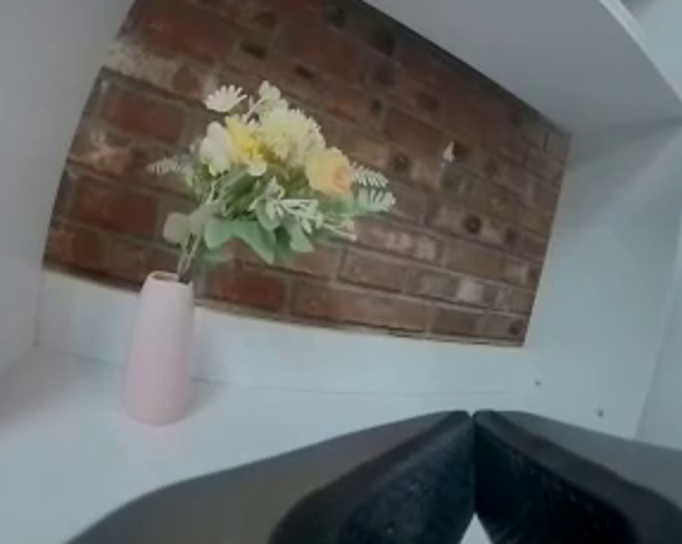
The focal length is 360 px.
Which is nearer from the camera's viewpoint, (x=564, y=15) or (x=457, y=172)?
(x=564, y=15)

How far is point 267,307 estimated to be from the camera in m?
0.520

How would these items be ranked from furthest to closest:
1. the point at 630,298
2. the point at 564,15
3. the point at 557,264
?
the point at 557,264, the point at 630,298, the point at 564,15

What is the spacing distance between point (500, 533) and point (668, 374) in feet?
2.582

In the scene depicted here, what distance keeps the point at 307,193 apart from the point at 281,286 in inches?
10.08

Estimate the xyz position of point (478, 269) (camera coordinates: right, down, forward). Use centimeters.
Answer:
(24.8, -0.1, 62.1)

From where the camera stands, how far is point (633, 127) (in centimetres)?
41.2

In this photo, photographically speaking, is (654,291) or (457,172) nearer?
(654,291)

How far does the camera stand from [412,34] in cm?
49.9

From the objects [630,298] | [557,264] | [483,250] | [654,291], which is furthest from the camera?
[483,250]

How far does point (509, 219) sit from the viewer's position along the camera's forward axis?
2.050ft

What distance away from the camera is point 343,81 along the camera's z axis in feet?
1.599

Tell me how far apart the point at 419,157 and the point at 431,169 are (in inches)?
1.15

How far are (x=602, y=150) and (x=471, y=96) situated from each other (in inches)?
10.02

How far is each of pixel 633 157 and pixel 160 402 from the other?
2.211 ft

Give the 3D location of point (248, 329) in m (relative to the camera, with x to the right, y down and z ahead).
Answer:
(-0.105, 0.064, 0.425)

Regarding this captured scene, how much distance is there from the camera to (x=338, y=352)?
460mm

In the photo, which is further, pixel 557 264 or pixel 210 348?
pixel 557 264

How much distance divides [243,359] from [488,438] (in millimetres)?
369

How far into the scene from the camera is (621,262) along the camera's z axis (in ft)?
1.374

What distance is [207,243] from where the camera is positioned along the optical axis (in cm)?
28.2

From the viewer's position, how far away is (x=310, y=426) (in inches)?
14.55

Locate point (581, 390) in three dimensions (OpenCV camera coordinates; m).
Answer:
(0.352, 0.197, 0.456)
